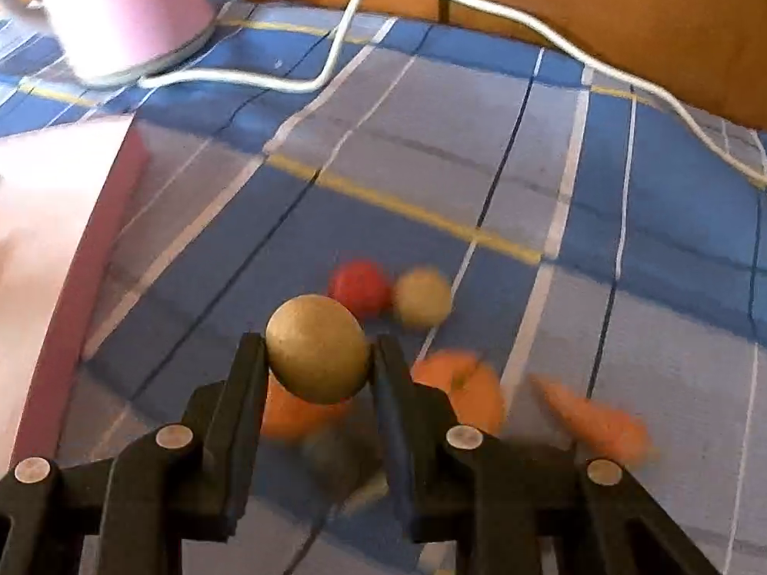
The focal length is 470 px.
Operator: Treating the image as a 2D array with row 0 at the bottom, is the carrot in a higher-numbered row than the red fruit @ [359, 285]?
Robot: No
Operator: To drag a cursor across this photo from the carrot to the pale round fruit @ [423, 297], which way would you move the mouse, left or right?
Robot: Left
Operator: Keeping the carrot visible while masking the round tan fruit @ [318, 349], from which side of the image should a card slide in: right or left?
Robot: Left
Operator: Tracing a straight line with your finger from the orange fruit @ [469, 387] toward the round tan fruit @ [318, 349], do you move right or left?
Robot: Left
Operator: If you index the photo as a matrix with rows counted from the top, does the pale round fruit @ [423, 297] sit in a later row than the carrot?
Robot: No
